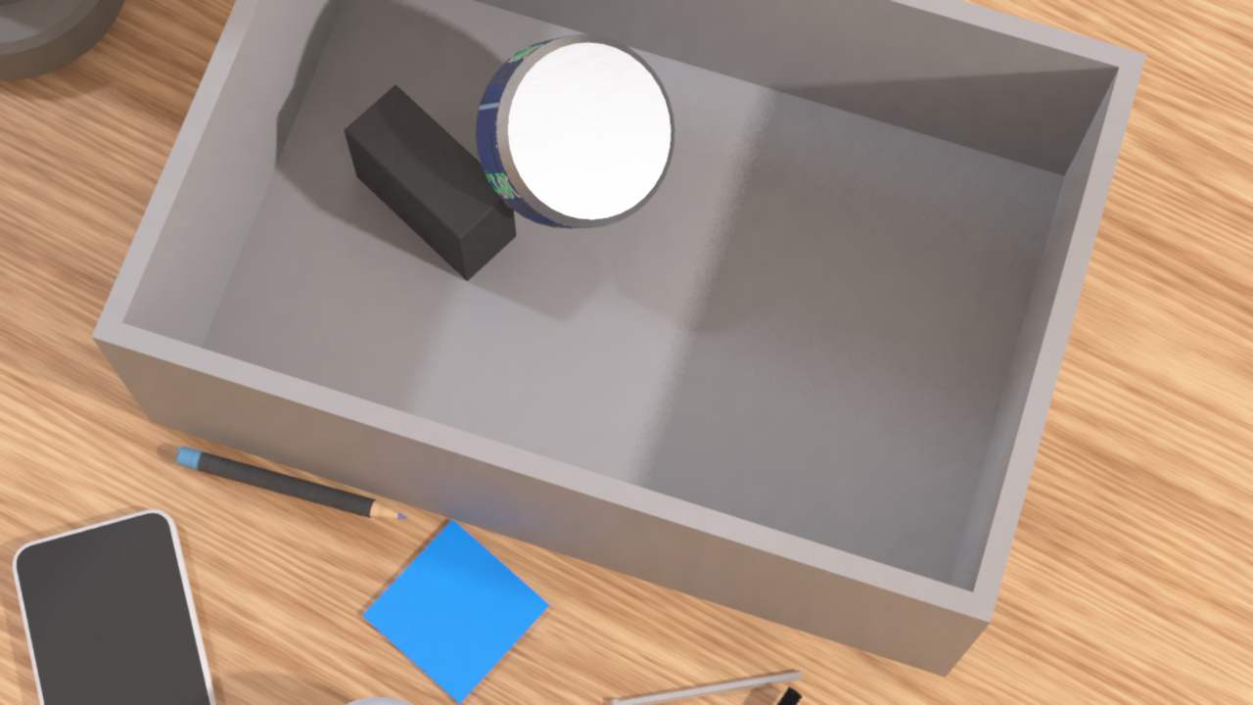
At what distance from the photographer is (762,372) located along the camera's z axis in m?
1.000

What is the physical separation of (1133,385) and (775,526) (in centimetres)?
18.2

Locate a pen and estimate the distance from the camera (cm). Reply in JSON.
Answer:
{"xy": [284, 484], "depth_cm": 97.5}

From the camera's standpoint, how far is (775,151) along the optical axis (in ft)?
3.399

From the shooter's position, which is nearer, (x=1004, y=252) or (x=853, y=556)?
(x=853, y=556)

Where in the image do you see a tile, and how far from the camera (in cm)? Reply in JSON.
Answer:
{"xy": [456, 611], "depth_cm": 96.3}

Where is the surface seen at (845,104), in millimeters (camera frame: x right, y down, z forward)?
(105, -119, 1037)

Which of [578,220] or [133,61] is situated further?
[133,61]

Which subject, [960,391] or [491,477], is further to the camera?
[960,391]

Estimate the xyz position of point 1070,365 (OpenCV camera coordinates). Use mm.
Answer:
(207, 6, 1005)

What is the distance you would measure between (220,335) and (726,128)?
0.854 feet

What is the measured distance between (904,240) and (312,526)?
1.009 feet

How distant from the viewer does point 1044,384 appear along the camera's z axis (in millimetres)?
876

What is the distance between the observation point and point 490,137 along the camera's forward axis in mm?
939

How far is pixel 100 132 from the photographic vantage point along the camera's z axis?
40.94 inches

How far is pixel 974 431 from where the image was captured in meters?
0.992

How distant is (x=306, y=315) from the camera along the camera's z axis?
100.7 cm

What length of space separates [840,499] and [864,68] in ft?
0.655

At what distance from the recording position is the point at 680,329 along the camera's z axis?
1006 millimetres
